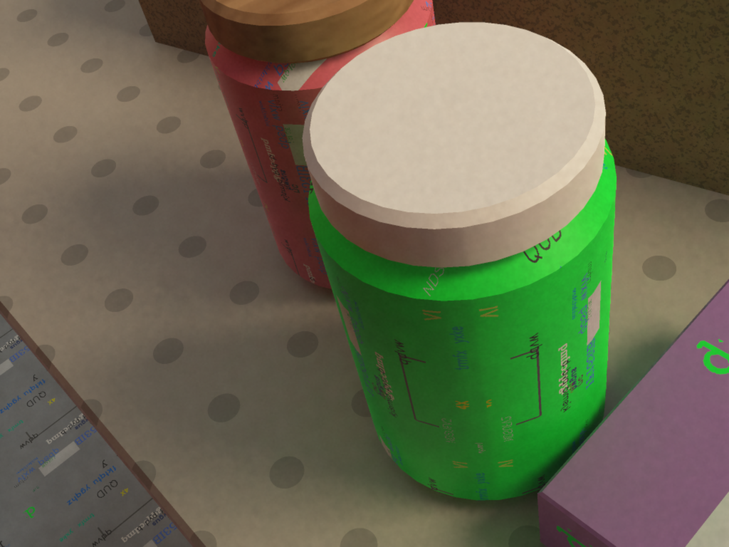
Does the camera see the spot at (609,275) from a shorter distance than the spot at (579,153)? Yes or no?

No

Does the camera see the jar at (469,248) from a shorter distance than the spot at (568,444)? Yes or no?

Yes

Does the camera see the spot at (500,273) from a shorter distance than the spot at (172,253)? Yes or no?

Yes

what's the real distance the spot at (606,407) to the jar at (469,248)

Around 11.2 centimetres, point to point.

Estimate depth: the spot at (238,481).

27.2 centimetres, roughly.

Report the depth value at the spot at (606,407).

The depth is 26.7 centimetres.

